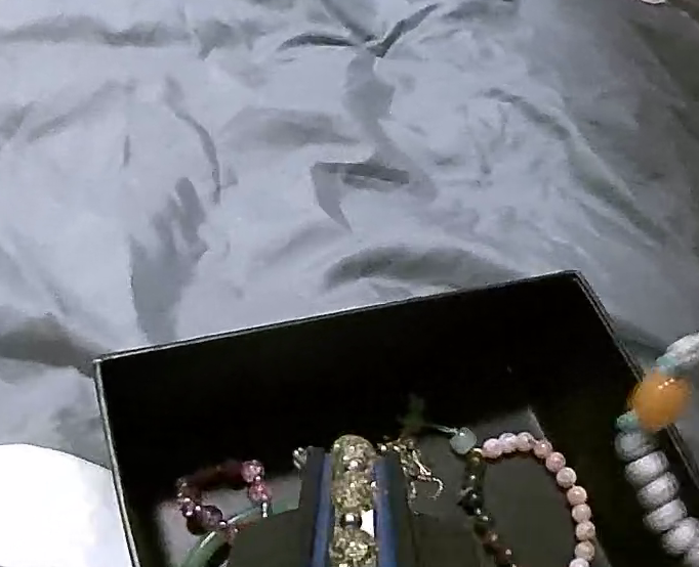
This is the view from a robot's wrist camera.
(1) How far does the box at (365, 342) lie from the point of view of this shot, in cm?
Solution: 20.9 centimetres
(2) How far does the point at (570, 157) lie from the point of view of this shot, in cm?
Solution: 36.2 centimetres
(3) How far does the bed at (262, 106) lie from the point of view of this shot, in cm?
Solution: 32.8 centimetres
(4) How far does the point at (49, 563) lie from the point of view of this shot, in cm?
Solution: 17.2 centimetres
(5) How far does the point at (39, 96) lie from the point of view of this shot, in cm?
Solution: 29.7 centimetres
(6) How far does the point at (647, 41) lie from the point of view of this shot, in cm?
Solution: 53.3 centimetres
